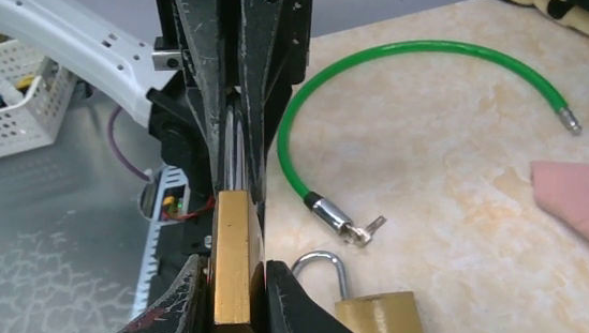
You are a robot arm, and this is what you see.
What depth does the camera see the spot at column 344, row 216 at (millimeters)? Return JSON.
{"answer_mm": 450}

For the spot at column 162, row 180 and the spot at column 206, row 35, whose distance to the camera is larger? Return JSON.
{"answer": "spot at column 162, row 180"}

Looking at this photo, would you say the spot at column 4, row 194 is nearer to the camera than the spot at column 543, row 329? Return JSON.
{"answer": false}

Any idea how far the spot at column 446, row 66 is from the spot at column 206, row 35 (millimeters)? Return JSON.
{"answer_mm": 468}

